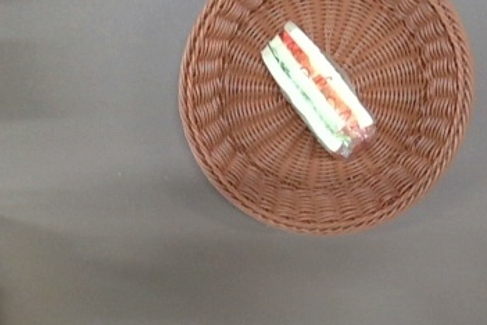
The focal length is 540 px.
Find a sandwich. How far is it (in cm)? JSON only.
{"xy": [318, 90], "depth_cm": 49.3}
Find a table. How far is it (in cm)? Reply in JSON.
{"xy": [103, 263], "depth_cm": 64.0}
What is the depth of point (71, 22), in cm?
57.5
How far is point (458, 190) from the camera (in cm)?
61.4
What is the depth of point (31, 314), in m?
0.66
